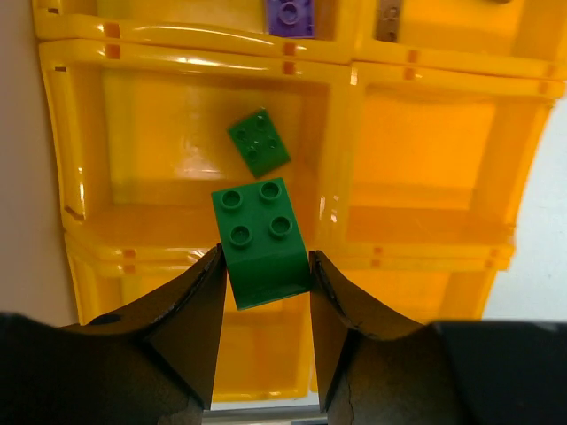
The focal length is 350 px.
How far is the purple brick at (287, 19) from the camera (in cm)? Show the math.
True size ≈ 3.0 cm
Endpoints: (267, 19), (313, 19)
Size in the image = 313 − 267 = 46 px
Depth = focal length × true size / size in the image = 350 × 3.0 / 46 = 22.8 cm
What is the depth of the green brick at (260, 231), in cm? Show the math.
True size ≈ 4.9 cm
Endpoints: (249, 184), (276, 299)
Size in the image = √((276 − 249)² + (299 − 184)²) = 118 px
Depth = focal length × true size / size in the image = 350 × 4.9 / 118 = 14.5 cm
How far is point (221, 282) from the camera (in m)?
0.127
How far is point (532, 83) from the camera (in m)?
0.207
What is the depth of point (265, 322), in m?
0.327
